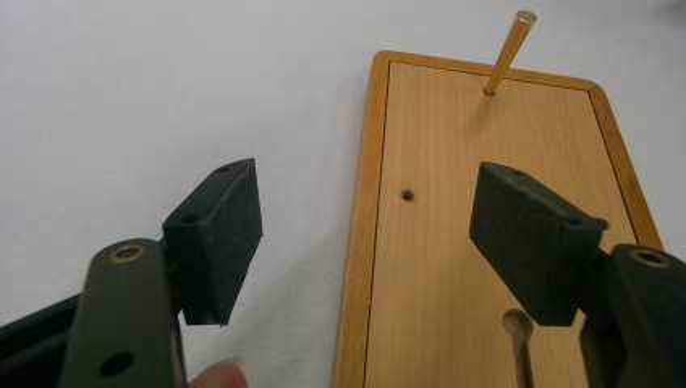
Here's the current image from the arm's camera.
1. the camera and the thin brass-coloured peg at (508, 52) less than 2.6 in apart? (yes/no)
No.
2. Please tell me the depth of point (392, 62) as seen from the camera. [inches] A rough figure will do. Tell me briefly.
Around 7 in.
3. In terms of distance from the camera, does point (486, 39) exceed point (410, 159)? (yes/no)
Yes.
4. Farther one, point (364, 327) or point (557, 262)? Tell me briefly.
Farther: point (364, 327)
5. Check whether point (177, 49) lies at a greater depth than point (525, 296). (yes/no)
Yes.
